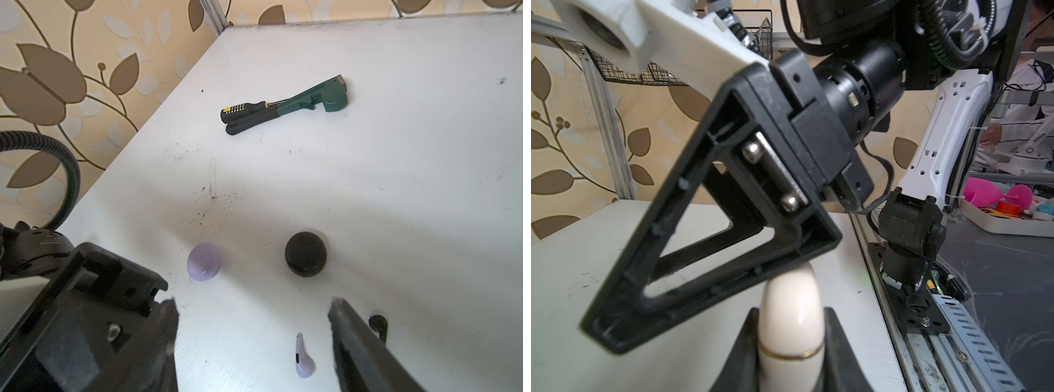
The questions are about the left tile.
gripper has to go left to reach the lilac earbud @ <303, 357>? nope
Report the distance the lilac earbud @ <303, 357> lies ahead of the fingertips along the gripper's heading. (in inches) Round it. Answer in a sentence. It's 3 inches.
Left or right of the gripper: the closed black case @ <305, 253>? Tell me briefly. Right, I think.
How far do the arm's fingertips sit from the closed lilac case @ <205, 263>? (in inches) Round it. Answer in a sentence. Distance is 10 inches.
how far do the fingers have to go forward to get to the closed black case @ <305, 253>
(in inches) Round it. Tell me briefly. Roughly 6 inches.
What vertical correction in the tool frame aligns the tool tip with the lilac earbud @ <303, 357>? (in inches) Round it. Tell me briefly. 7 inches down relative to the gripper axis.
